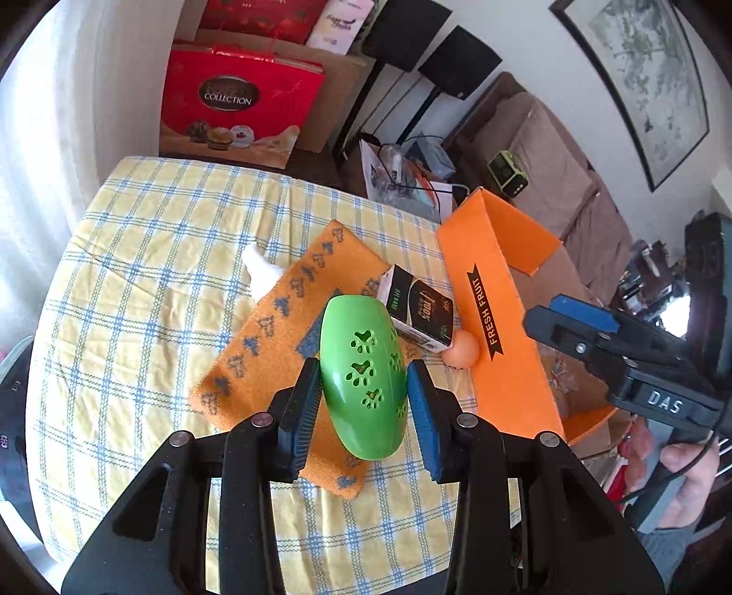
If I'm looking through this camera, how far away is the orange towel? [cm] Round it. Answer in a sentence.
Looking through the camera, the orange towel is about 17 cm away.
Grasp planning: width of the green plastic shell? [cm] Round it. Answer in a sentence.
The physical width of the green plastic shell comes out to 3 cm.
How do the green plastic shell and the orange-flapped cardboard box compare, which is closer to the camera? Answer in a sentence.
For the green plastic shell versus the orange-flapped cardboard box, closer to the camera is the green plastic shell.
